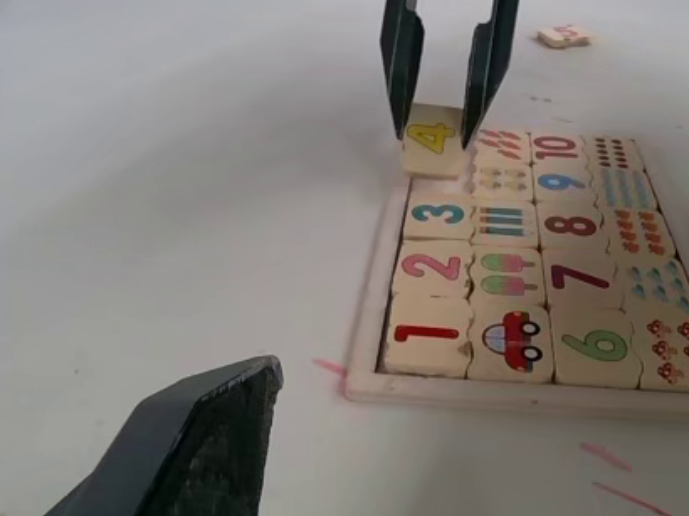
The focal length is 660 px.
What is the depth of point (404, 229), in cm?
27.1
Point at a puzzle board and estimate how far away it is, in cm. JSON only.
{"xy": [535, 283], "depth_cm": 24.5}
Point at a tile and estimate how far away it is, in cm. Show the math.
Pixel: (427, 342)
Edge pixels: (386, 332), (468, 339)
Size in the image = √((468 - 386)² + (339 - 332)²) = 82 px
Actual size ≈ 2.7 cm
Distance = focal length × actual size / size in the image = 660 × 2.7 / 82 = 21.7 cm
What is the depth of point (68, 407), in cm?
19.0
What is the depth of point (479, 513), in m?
0.172
